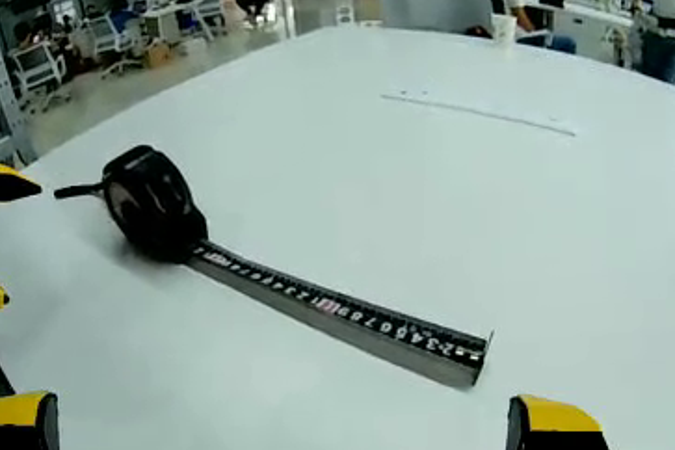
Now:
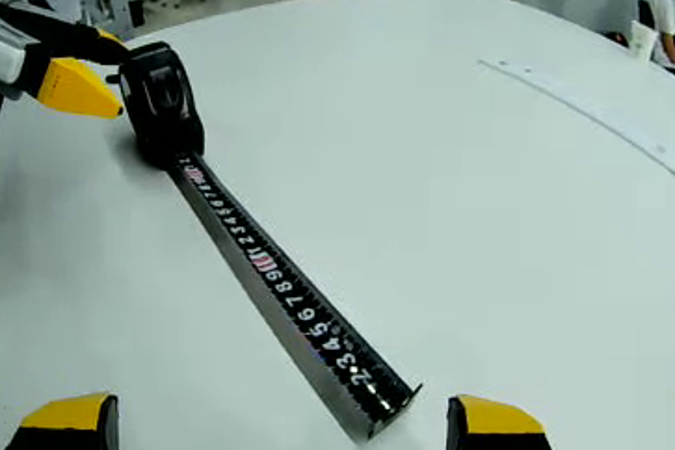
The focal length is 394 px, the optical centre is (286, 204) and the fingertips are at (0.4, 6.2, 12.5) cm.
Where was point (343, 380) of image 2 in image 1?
[440, 355]
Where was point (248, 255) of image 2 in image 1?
[313, 306]
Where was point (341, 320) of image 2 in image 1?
[414, 321]
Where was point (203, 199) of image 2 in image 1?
[239, 277]
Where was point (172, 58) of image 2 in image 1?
[161, 160]
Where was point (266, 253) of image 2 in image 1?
[325, 299]
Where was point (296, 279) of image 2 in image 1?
[362, 307]
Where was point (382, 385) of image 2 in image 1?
[466, 346]
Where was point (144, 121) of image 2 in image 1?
[147, 224]
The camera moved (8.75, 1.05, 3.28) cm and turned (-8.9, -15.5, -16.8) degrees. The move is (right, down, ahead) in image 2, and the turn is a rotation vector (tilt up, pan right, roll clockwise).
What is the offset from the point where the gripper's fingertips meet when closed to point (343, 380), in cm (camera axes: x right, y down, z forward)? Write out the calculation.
In image 1: (440, 355)
Lens distortion: significant, but it mostly cancels in the depth
With the camera's turn undone = (440, 355) rotated by (8.9, 15.5, 16.8) degrees = (516, 361)
Parallax in x = 516 - 343 = 173 px
Pixels from centre = 516 - 286 = 230 px
Depth = (focal length · move right - pixels from centre · move ahead) / parallax = (394 · 8.75 - 230 · 3.28) / 173 = (3447.5 - 754.4) / 173 = 2693.1 / 173 = 15.6 cm
Right of the camera ≈ 2.4 cm
Down from the camera ≈ 7.5 cm
From the fingertips = (right, down, depth) - fingertips = (2.4, 7.5, 15.6) - (0.4, 6.2, 12.5) = (2.0, 1.3, 3.1) cm
Between the fingers? no
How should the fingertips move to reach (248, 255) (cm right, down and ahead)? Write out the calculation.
In image 1: (313, 306)
Lens distortion: small
With the camera's turn undone = (313, 306) rotated by (8.9, 15.5, 16.8) degrees = (398, 266)
Parallax in x = 398 - 248 = 150 px
Pixels from centre = 398 - 286 = 112 px
Depth = (focal length · move right - pixels from centre · move ahead) / parallax = (394 · 8.75 - 112 · 3.28) / 150 = (3447.5 - 367.36) / 150 = 3080.14 / 150 = 20.5 cm
Right of the camera = (x - centre x) · depth / focal length = (248 - 286) · 20.5 / 394 = -2.0 cm
Down from the camera = (y - centre y) · depth / focal length = (255 - 204) · 20.5 / 394 = 2.7 cm
From the fingertips = (right, down, depth) - fingertips = (-2.0, 2.7, 20.5) - (0.4, 6.2, 12.5) = (-2.4, -3.5, 8.0) cm
Between the fingers? no
